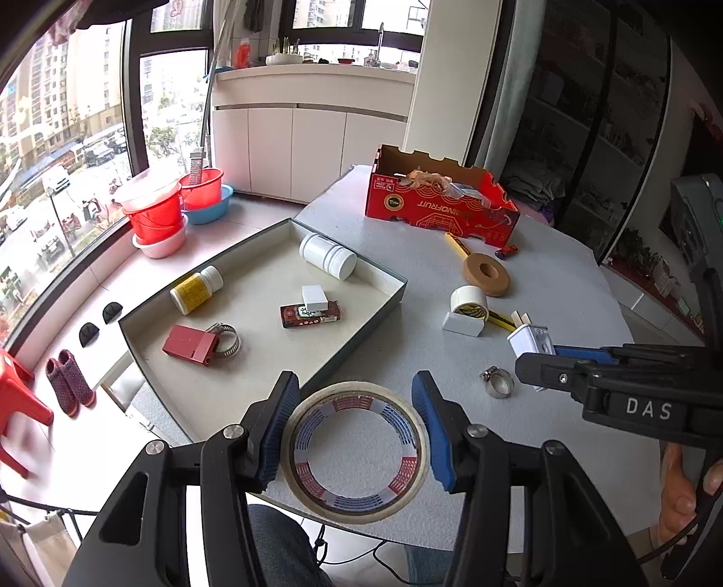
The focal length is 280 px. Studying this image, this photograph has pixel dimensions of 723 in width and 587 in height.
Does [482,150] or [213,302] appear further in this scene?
[482,150]

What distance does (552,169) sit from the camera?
1.001 m

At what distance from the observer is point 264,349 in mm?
276

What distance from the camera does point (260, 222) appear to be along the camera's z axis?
1426 millimetres

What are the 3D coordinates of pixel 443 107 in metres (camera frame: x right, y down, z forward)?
(0.342, -0.777, 0.826)

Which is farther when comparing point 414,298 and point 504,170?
point 504,170

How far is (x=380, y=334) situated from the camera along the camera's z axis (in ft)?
1.039

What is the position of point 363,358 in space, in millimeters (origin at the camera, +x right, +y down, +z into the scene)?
(9, 53, 292)

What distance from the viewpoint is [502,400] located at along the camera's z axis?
0.885ft

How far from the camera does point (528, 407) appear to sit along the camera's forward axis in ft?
0.869

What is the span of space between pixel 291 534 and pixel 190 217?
1560 mm

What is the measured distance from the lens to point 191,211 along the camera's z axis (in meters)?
1.275

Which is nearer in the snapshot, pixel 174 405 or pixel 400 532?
pixel 400 532

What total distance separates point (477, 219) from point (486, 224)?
0.022 meters

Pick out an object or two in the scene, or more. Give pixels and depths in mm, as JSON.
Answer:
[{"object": "open tray", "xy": [362, 334], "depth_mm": 286}, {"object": "tape roll", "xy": [357, 451], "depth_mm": 223}]

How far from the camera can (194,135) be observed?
4.018 feet

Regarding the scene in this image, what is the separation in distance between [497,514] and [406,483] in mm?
46

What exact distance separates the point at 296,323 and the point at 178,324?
0.470 ft
